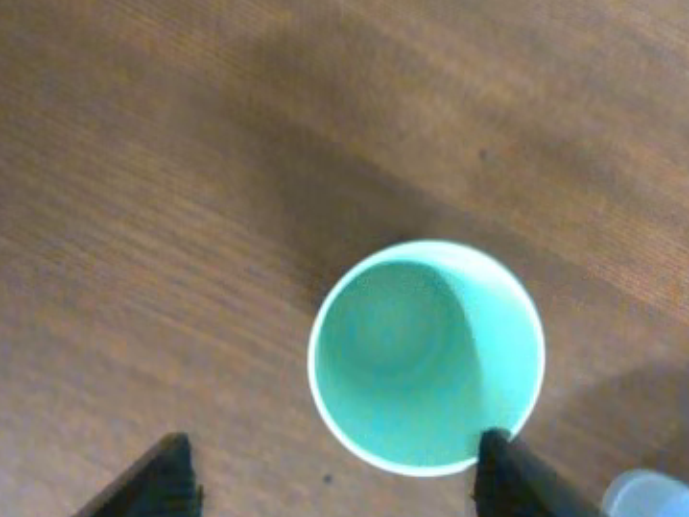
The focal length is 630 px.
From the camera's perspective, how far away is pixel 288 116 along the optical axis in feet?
0.921

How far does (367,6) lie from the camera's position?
0.945ft

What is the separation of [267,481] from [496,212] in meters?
0.161

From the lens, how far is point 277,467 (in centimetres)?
28.3

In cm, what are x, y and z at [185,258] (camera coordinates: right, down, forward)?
(-7.1, 0.0, 27.7)

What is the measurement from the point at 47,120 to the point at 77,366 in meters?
0.109

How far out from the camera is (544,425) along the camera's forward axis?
0.964 ft

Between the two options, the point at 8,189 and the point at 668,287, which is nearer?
the point at 8,189

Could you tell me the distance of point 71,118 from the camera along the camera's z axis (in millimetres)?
272

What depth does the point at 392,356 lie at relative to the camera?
282 mm

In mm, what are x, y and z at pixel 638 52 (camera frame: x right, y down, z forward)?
(142, -100, 298)

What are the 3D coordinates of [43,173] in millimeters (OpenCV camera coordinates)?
(-132, -37, 271)

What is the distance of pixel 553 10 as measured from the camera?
0.295 m

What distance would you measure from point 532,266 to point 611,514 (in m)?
0.121

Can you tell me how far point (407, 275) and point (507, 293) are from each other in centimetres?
7.1

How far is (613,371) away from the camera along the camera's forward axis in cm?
29.6

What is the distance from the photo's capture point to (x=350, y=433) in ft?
0.674

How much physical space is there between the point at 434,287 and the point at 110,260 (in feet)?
0.472

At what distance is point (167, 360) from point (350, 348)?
0.081 meters
